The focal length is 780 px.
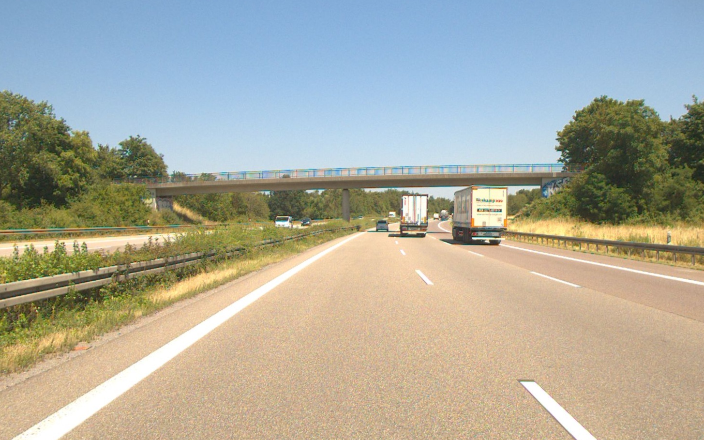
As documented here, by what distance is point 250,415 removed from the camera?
616cm

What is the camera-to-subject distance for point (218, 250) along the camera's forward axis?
24.1 metres

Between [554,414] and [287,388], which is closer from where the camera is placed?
[554,414]

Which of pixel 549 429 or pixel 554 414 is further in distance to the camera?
pixel 554 414

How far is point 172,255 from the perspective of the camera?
1874 cm

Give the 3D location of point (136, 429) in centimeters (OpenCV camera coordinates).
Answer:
(-157, 146, 578)

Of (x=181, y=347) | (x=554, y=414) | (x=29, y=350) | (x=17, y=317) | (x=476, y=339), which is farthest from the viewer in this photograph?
(x=17, y=317)

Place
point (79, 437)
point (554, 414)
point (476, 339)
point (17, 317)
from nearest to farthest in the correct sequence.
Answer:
point (79, 437), point (554, 414), point (476, 339), point (17, 317)

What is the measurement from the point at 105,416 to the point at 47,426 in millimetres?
526

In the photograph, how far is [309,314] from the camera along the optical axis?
12809 millimetres

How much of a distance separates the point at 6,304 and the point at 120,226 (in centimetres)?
6279

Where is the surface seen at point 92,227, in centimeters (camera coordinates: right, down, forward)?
(-2308, 60, 7072)

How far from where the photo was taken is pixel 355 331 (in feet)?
35.5

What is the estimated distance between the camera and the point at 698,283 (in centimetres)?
2007

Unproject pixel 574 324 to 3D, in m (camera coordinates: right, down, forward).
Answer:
(3.42, 1.53, 11.91)

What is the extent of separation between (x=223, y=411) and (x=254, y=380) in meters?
1.30

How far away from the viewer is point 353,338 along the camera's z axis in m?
10.3

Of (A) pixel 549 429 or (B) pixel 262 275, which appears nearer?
(A) pixel 549 429

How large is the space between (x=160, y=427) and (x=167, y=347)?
3.70 metres

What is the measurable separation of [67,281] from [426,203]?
6298cm

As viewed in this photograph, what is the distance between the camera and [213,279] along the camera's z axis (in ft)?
64.8

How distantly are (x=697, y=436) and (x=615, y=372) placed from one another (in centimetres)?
256

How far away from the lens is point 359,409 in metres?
6.36
